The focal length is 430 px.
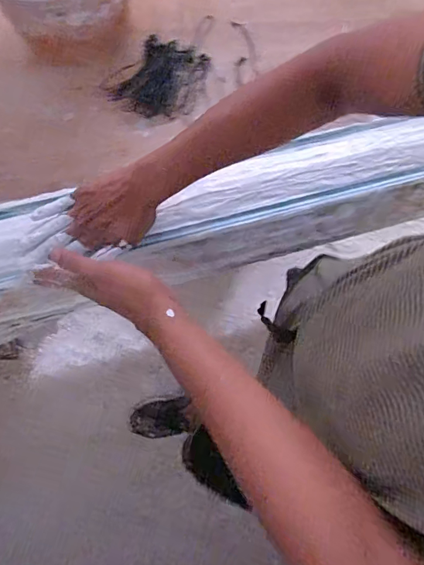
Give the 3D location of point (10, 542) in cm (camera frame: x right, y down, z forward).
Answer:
(-57.2, 71.1, 131.5)

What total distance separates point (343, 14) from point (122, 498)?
4.777ft

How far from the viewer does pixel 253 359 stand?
1477 mm

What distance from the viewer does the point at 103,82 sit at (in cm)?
63.8

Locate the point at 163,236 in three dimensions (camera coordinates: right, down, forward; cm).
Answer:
(-6.6, -6.4, 56.7)

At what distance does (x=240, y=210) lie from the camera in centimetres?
58.2

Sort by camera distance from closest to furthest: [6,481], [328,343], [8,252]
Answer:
1. [328,343]
2. [8,252]
3. [6,481]

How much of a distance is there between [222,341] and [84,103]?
3.237 feet

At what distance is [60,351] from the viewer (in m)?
1.357

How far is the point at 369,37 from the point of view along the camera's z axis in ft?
2.363

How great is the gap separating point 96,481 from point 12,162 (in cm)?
113.5

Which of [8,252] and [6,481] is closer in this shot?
[8,252]

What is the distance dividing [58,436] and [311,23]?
1.319 m

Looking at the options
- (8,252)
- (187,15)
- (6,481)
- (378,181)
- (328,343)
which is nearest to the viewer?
(328,343)

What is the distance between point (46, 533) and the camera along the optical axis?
1.358 m

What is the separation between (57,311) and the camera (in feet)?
2.048

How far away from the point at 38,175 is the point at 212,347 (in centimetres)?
40.2

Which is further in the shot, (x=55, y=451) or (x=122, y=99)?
(x=55, y=451)

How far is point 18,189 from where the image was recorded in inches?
24.21

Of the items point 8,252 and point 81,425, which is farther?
point 81,425

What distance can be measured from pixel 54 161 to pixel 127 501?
1.187 m

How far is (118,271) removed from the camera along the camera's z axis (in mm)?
414

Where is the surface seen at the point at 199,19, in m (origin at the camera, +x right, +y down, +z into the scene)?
(-0.021, -0.467, 0.686)
